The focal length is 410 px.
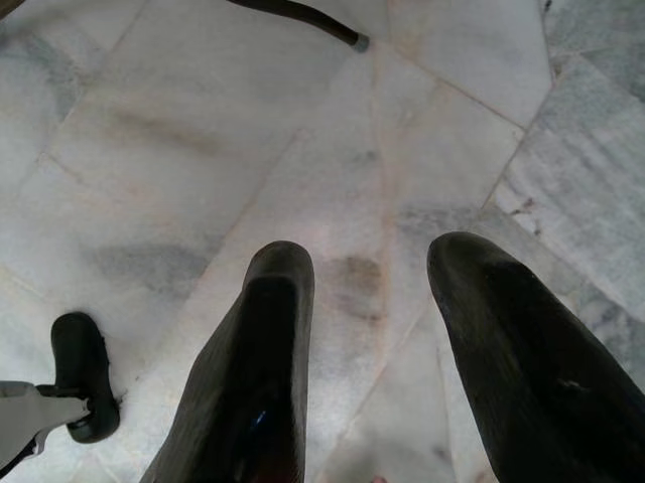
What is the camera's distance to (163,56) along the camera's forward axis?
0.63m

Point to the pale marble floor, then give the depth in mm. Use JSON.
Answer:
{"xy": [201, 152], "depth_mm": 626}

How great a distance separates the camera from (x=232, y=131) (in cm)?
62.9

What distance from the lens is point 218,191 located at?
62.4 cm

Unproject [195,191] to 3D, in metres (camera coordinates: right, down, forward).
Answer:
(-0.194, -0.068, 0.623)

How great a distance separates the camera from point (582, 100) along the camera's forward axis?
0.66m

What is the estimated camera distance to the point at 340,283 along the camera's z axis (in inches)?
24.63

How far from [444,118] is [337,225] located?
243 mm

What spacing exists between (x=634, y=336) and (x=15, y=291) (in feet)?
3.15

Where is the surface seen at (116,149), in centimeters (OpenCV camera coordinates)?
(-31.5, -13.3, 62.3)

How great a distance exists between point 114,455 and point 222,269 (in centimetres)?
31.4

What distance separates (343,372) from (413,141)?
0.38m

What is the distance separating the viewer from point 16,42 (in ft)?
2.04

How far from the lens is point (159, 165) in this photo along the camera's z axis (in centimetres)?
62.4

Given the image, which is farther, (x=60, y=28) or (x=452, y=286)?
(x=60, y=28)

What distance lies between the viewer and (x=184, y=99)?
2.063 feet

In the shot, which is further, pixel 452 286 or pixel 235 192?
pixel 235 192

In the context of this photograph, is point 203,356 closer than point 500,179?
Yes
